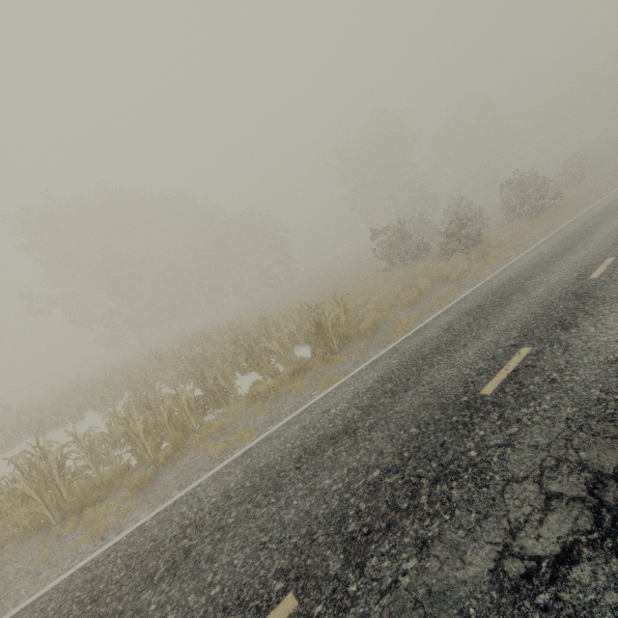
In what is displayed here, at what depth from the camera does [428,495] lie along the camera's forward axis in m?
3.85

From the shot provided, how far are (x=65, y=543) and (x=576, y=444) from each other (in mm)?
9044

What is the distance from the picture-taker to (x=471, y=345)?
7.18m

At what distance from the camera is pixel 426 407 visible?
558cm

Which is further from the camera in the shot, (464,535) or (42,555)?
(42,555)

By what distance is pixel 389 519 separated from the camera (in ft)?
12.2

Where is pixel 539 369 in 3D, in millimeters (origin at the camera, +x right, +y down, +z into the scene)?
(4029, 1056, 5406)

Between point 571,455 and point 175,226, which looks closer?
point 571,455

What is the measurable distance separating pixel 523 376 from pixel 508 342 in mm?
1477

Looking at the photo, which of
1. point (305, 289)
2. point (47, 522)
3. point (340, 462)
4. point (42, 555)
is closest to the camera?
point (340, 462)

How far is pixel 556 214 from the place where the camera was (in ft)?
67.5

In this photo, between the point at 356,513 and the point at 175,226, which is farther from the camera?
the point at 175,226

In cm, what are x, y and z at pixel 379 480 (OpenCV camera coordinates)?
(100, 242, 436)

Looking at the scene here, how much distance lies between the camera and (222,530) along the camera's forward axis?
4.60 metres

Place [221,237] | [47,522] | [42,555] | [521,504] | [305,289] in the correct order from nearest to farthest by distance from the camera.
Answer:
1. [521,504]
2. [42,555]
3. [47,522]
4. [305,289]
5. [221,237]

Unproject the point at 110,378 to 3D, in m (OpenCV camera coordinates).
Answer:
(-11.22, 3.90, 17.47)

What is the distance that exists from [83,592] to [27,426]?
636 inches

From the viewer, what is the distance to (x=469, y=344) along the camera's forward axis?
286 inches

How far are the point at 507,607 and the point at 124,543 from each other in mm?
5705

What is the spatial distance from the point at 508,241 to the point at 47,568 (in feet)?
71.8

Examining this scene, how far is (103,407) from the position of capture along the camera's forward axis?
16297mm

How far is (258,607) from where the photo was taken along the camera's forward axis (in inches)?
131
